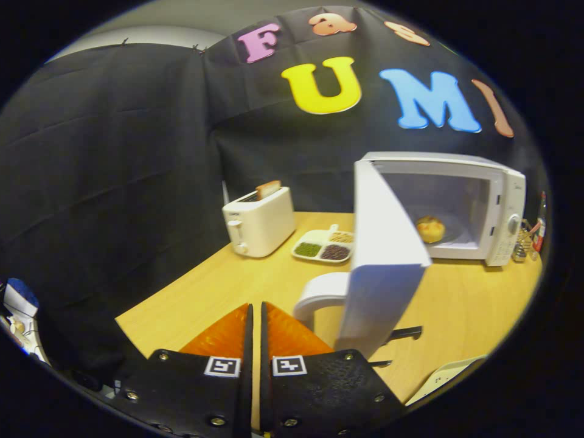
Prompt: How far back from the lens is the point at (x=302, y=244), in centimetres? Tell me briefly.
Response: The depth of the point at (x=302, y=244) is 53 centimetres.

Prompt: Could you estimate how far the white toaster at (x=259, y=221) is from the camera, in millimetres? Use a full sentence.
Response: The white toaster at (x=259, y=221) has a depth from the camera of 459 millimetres.

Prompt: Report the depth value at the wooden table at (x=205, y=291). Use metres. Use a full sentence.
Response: From where the picture was taken, the wooden table at (x=205, y=291) is about 0.39 metres away.

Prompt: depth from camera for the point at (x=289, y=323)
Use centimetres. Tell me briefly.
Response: The point at (x=289, y=323) sits 11 centimetres from the camera.

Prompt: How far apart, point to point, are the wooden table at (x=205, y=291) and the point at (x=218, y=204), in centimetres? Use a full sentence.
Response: The point at (x=218, y=204) lies at a distance from the wooden table at (x=205, y=291) of about 59 centimetres.

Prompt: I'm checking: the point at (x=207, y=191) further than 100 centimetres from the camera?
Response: no

